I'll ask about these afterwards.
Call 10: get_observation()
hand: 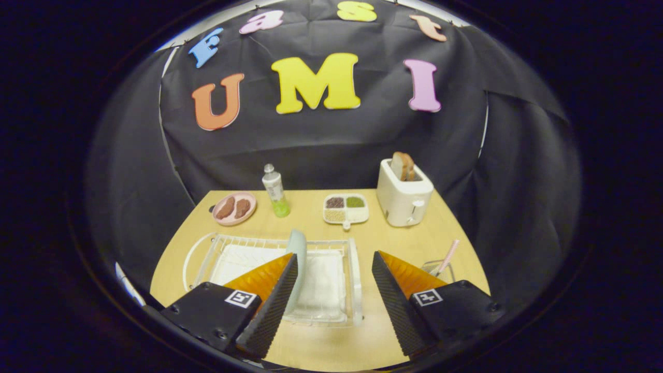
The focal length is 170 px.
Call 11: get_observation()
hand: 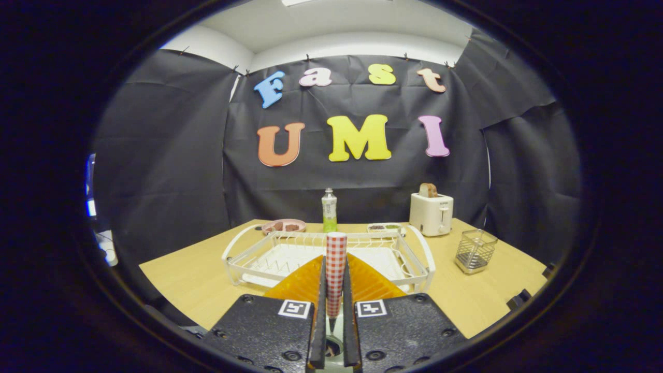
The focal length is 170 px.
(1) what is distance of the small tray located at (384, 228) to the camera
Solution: ~27.0 inches
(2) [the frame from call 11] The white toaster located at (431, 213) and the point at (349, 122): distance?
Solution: ~27.5 inches
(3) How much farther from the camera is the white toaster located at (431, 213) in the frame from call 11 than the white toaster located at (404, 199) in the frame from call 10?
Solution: 3.7 inches
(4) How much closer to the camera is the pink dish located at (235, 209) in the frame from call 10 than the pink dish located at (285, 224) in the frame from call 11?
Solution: 6.8 inches
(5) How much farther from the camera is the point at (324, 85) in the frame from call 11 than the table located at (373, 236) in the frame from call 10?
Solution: 14.7 inches
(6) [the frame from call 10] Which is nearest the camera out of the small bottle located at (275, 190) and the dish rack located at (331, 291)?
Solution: The dish rack
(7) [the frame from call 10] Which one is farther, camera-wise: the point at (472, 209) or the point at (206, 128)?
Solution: The point at (472, 209)
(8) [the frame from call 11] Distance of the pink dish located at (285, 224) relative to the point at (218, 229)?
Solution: ~19.2 inches
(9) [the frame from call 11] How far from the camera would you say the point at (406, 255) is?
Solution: ~15.7 inches
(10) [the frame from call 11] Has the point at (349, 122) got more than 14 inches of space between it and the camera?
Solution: Yes
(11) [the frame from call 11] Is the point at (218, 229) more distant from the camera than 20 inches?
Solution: Yes
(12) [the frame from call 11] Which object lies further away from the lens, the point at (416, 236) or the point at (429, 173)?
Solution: The point at (429, 173)
